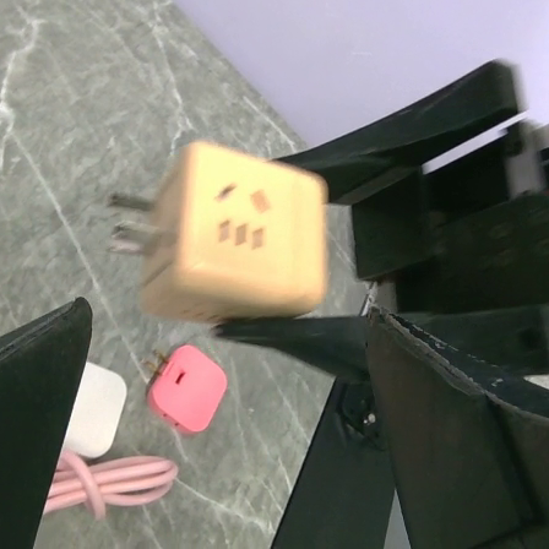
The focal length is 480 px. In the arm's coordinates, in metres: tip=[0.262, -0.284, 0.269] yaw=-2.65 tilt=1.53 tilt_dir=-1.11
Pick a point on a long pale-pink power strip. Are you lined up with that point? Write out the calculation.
Long pale-pink power strip: pixel (131, 480)
Where the gripper would land if it went straight down: (20, 467)
Error right in the picture ≈ 0.063 m
Error up in the picture ≈ -0.007 m
Picture right, in the arm's axes = (cos(yaw), sin(yaw)) = (cos(-2.65), sin(-2.65)) = (-0.882, -0.472)
Picture up, in the arm's axes = (-sin(yaw), cos(yaw)) = (0.472, -0.882)
Move = error right × picture right + error up × picture up = 0.063 × (-0.882, -0.472) + (-0.007) × (0.472, -0.882) = (-0.059, -0.024) m
Target = tip + move = (0.262, -0.284) + (-0.059, -0.024) = (0.203, -0.308) m
Length of the move = √((-0.059)² + (-0.024)²) = 0.064 m
Lined up (within 0.02 m)? 0.064 ≥ 0.02, so no
